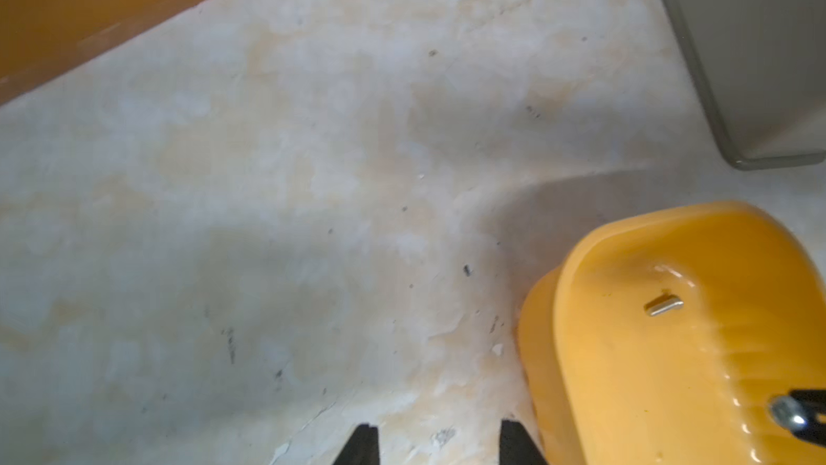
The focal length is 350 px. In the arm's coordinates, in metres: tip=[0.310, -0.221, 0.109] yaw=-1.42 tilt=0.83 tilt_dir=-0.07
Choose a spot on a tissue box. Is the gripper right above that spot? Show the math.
Tissue box: pixel (775, 60)
Where the gripper would land: (410, 403)
Error right in the image ≈ 0.249 m
Error up in the image ≈ 0.212 m
Image right, in the arm's axes = (cos(yaw), sin(yaw)) = (cos(-1.42), sin(-1.42)) = (0.150, -0.989)
Image up, in the arm's axes = (-sin(yaw), cos(yaw)) = (0.989, 0.150)
Move = error right × image right + error up × image up = 0.249 × (0.150, -0.989) + 0.212 × (0.989, 0.150) = (0.247, -0.214) m
New position = tip + move = (0.310, -0.221) + (0.247, -0.214) = (0.557, -0.435) m
Distance to move = √(0.247² + (-0.214)²) = 0.327 m
Lined up (within 0.02 m)? 0.327 ≥ 0.02, so no
